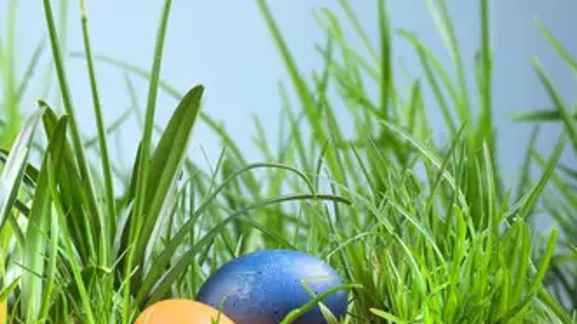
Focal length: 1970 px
Question: Find the distance between the spot at pixel (372, 281) and the blue egg located at (276, 297). Measure in centimeters.
Answer: 4.8

Question: How long would a straight line from the green flower stem located at (51, 28) to the spot at pixel (494, 277) be, in centimeters?
Answer: 19.7

Question: The green flower stem located at (51, 28) — depth, in centimeters?
Answer: 76.5

Question: How far into the scene is the blue egg located at (276, 297), counting from the camera, in centimeters?
Answer: 77.0

